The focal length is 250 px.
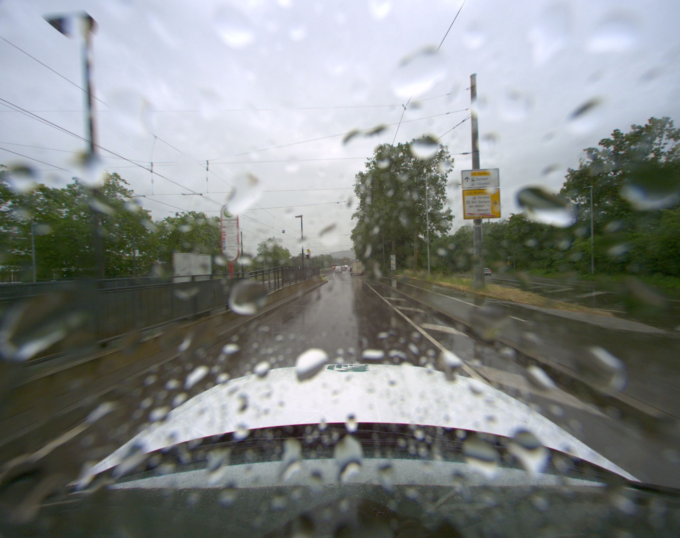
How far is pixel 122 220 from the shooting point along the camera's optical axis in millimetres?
29931

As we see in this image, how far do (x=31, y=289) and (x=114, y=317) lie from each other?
566 inches

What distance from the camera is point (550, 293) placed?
13.7m

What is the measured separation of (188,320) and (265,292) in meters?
4.51

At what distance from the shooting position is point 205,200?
7.19 m

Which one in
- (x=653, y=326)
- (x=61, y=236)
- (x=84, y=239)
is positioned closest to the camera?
(x=653, y=326)

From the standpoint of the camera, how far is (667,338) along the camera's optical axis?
5.20 meters

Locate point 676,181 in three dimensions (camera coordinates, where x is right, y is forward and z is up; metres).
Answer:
(32.21, 24.68, 8.18)

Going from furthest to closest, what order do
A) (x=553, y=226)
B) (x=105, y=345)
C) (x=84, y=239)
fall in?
(x=553, y=226) → (x=84, y=239) → (x=105, y=345)

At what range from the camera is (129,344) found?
376 centimetres

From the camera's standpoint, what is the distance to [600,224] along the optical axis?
29.0m

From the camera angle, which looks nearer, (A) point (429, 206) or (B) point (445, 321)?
(B) point (445, 321)

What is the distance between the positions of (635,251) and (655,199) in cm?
911

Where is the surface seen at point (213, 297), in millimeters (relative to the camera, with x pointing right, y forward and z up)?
(-3199, 6226, -725)

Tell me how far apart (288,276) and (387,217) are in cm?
1371

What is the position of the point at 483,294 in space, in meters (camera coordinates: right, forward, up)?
(6.71, 12.29, -1.30)

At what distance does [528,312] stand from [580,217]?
30304 millimetres

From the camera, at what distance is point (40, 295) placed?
12442mm

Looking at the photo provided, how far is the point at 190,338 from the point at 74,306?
11.0m

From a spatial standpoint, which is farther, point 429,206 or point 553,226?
point 553,226

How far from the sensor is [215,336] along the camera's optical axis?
206 inches

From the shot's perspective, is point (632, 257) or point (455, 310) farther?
point (632, 257)

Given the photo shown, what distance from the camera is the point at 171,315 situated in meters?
4.81
